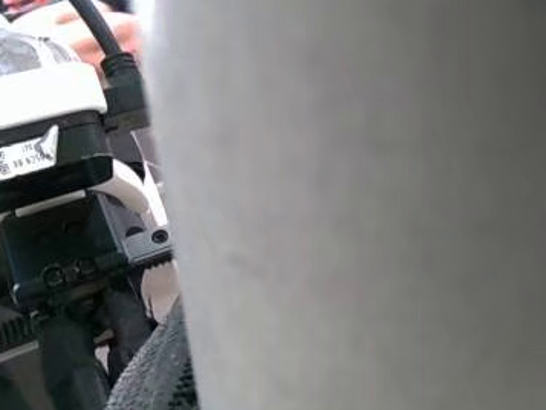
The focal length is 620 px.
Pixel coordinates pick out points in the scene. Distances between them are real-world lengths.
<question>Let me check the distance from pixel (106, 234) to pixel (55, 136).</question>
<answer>About 0.055 m</answer>
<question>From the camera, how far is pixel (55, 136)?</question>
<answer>About 0.176 m</answer>
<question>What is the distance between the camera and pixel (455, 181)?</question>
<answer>About 0.042 m</answer>
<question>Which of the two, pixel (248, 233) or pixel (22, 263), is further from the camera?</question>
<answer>Pixel (22, 263)</answer>
